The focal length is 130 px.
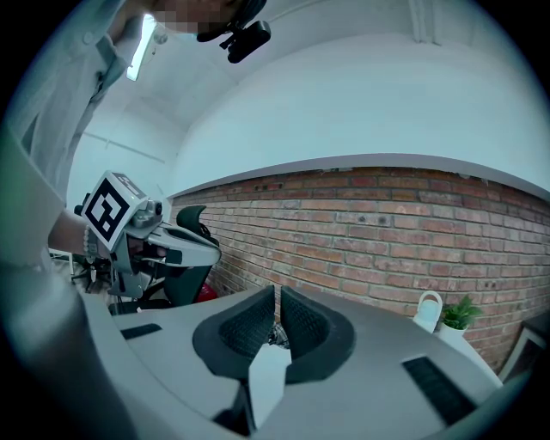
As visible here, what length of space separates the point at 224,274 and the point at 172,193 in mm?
2009

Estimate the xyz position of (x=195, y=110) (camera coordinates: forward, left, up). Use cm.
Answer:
(207.7, 176.2, 239.6)

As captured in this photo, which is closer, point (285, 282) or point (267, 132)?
point (285, 282)

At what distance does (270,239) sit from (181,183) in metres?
1.81

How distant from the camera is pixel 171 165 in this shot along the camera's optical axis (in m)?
2.43

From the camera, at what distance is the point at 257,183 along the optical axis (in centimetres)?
95.1

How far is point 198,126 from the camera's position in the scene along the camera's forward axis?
1976 mm

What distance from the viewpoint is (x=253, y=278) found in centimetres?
81.5

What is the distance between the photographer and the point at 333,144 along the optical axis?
0.51 m

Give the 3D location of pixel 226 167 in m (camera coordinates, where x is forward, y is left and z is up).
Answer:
(0.974, 0.399, 0.423)

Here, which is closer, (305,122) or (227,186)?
(305,122)

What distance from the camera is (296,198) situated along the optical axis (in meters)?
0.74

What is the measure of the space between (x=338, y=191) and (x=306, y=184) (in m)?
0.19

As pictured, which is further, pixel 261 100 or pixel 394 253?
pixel 261 100

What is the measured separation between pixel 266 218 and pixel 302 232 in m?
0.27

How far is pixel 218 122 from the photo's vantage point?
4.463 feet

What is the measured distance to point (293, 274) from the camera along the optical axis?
0.66m
